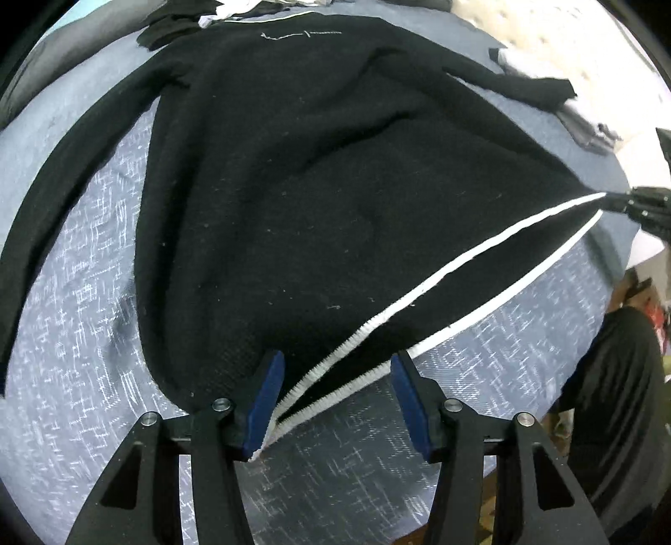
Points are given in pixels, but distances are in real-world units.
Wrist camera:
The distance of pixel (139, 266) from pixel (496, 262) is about 241 mm.
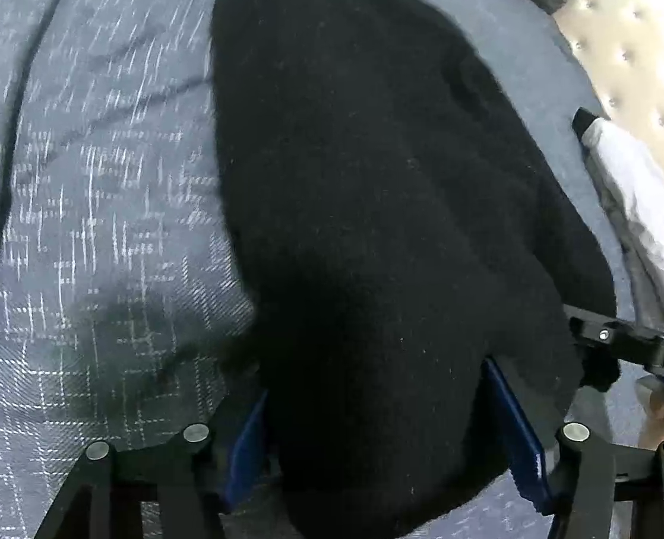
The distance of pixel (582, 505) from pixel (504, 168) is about 165 mm.
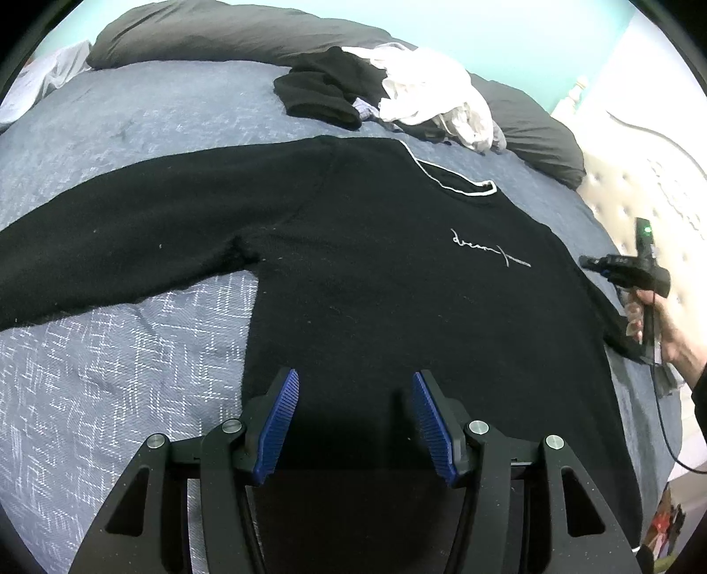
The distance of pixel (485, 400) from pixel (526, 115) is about 903 mm.
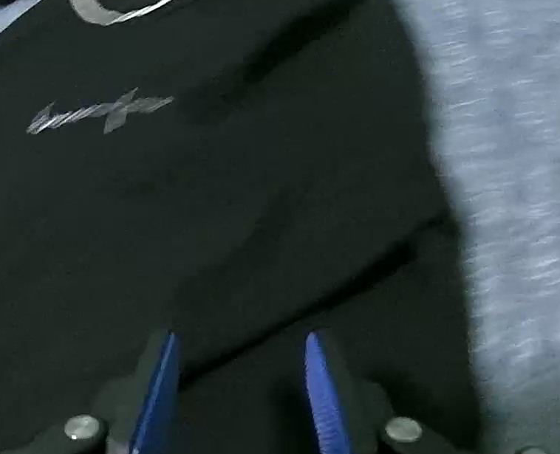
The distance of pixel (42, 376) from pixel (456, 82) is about 272 mm.
